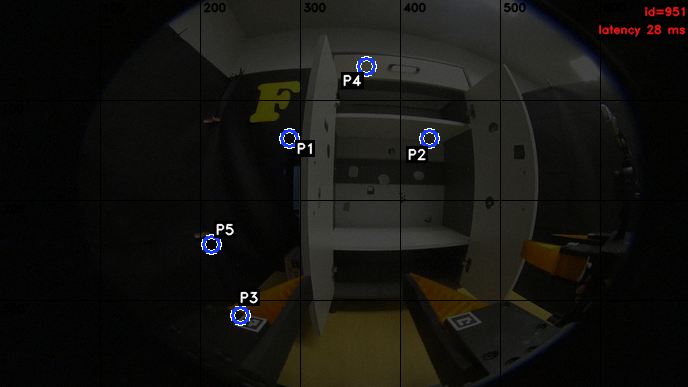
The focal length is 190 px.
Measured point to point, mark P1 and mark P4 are 45.0 cm apart.
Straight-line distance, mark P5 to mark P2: 111.0 cm.
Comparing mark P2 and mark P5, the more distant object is mark P5.
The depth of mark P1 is 74.2 cm.
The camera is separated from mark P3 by 6.6 cm.
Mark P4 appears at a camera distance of 46.0 cm.
